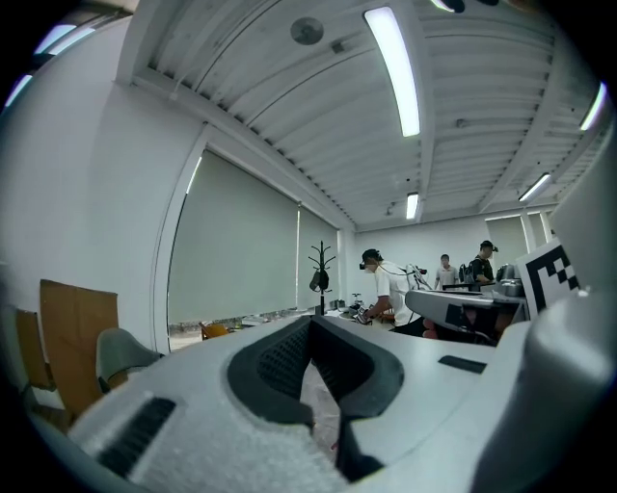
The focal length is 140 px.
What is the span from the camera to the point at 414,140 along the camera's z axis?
4.684 ft

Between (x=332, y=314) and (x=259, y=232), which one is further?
(x=332, y=314)

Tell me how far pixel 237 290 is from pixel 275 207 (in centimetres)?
128.0

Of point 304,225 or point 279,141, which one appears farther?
point 304,225

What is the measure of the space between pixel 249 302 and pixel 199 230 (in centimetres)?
95.7

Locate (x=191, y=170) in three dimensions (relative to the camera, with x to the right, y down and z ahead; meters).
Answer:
(-1.037, -0.670, 0.989)

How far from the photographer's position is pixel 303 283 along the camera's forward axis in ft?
8.07

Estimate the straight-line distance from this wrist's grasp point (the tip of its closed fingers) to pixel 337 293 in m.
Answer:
3.75

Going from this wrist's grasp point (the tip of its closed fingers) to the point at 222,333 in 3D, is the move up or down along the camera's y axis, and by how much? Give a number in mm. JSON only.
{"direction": "down", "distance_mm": 590}

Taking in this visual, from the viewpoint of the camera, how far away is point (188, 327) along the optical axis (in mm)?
1152

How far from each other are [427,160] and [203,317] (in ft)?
11.16

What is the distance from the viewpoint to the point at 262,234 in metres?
1.86

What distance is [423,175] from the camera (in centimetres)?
196.7

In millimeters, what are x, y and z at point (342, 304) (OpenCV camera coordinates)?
(832, 1455, 3462)

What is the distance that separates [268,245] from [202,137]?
147.0 cm

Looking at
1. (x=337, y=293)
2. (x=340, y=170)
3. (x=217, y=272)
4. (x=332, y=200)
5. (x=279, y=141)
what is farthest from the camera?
(x=337, y=293)

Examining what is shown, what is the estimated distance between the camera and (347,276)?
12.388ft

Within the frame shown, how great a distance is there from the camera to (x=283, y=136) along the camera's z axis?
158.7 cm

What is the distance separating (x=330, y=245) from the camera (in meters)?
3.54

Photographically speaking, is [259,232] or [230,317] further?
[259,232]

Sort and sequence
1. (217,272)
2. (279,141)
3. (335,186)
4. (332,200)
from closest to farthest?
(217,272) → (279,141) → (335,186) → (332,200)

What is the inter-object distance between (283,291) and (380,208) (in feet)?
10.11

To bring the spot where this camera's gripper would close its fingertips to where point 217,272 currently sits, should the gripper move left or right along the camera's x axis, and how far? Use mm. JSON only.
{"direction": "left", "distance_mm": 931}

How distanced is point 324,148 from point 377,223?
10.660ft

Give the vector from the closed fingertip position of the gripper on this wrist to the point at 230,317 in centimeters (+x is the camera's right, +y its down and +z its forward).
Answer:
(-84.2, 69.8, 124.4)

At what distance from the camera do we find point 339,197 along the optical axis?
10.180 ft

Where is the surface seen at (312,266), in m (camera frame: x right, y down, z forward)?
(0.065, 0.374, 2.778)
